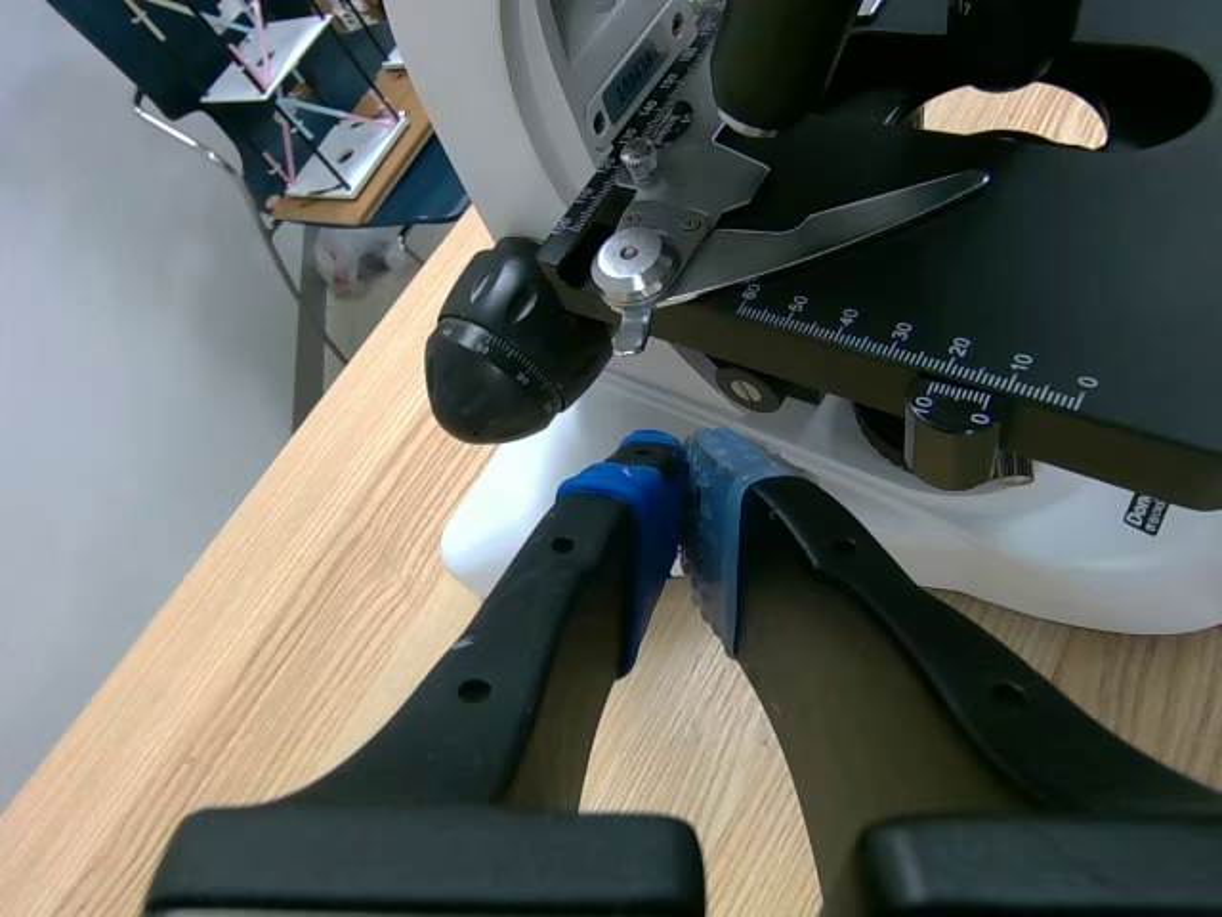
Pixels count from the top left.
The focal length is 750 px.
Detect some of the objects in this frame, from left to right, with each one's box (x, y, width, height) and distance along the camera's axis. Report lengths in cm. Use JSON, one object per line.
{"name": "blue chair", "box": [48, 0, 422, 363], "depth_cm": 103.9}
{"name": "wooden board", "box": [271, 69, 162, 156], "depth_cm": 119.0}
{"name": "clear plastic bag", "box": [313, 227, 103, 73], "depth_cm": 181.4}
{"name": "white microscope", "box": [386, 0, 836, 632], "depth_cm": 12.2}

